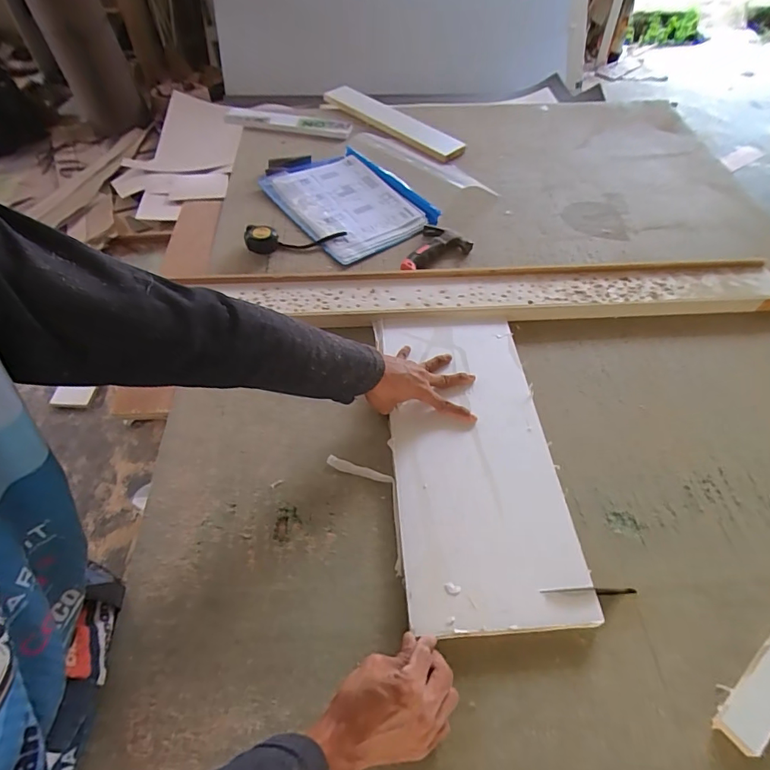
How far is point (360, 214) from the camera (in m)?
1.00
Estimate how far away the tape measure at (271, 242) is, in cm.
91.6
